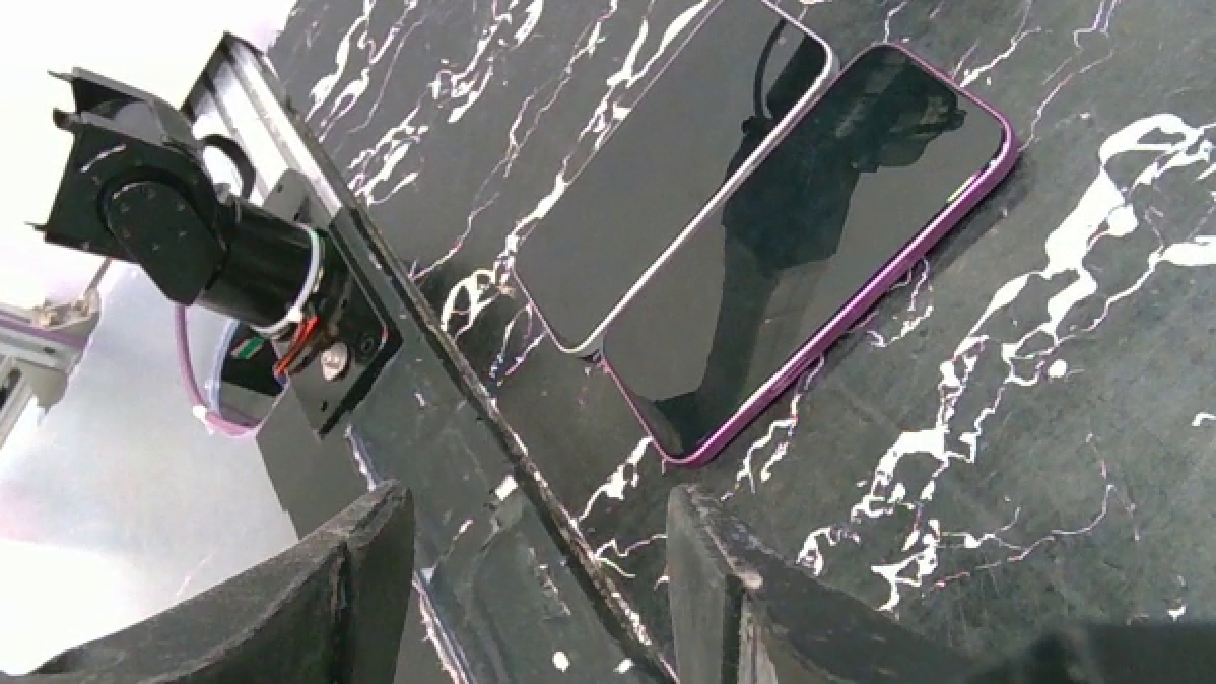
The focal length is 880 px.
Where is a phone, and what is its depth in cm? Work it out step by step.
Pixel: (894, 155)
Endpoints: (631, 407), (960, 87)
Size in pixels = sqrt((960 - 631)^2 + (407 - 87)^2) = 459 px
True size: about 14.7 cm
Depth = focal length * true size / size in pixels = 880 * 14.7 / 459 = 28.2 cm
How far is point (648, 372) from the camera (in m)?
0.32
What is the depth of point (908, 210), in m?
0.26
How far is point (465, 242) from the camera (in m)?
0.42
